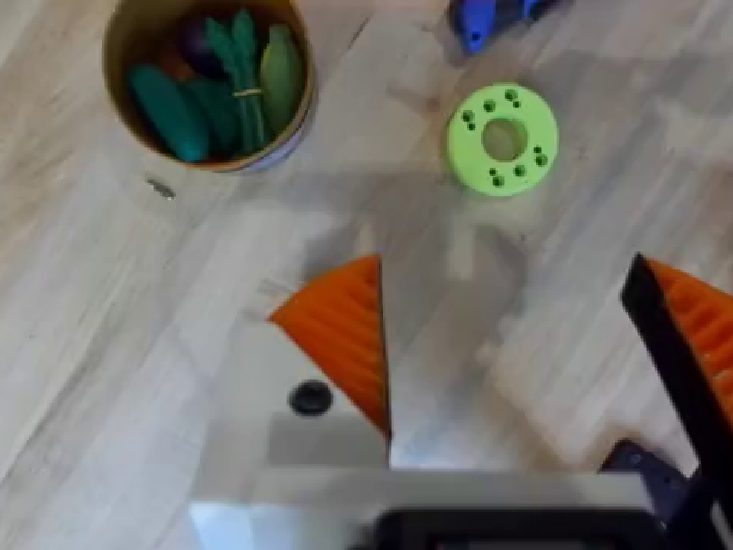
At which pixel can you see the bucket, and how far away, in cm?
(208,77), 43.3 cm

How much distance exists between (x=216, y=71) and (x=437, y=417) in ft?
1.088

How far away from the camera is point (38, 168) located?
0.480 meters

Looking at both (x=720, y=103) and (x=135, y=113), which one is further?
(x=720, y=103)

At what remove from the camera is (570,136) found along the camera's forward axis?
47.3 cm

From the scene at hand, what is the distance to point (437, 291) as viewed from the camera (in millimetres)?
473

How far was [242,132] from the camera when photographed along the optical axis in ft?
1.393

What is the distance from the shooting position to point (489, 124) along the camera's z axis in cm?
45.9

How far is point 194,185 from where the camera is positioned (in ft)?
1.567

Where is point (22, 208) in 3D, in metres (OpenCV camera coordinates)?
(-0.297, -0.057, 0.480)

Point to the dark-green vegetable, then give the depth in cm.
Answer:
(165,110), 39.0 cm

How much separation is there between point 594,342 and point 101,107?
46.6 cm

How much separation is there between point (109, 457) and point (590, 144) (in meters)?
0.490

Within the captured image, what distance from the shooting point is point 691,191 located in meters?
0.470

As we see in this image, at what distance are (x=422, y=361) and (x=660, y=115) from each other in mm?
290

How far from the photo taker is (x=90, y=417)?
0.477 meters

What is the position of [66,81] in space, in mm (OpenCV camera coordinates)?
(-258, -166, 479)
